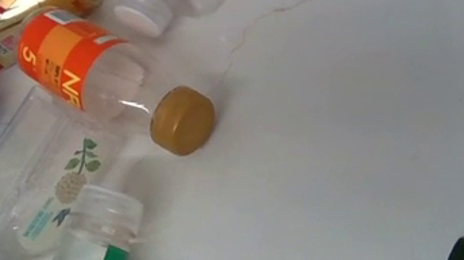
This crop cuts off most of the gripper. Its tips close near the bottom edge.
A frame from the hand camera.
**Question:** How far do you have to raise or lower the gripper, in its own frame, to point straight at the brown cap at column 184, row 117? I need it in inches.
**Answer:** Down: 3.6 inches

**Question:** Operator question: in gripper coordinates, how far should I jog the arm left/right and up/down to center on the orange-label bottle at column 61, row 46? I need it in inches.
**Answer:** Left: 3.2 inches, then down: 2.9 inches

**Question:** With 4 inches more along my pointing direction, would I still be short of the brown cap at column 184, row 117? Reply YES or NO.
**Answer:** YES

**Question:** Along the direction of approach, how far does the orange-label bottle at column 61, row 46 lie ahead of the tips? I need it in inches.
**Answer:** Around 10.1 inches

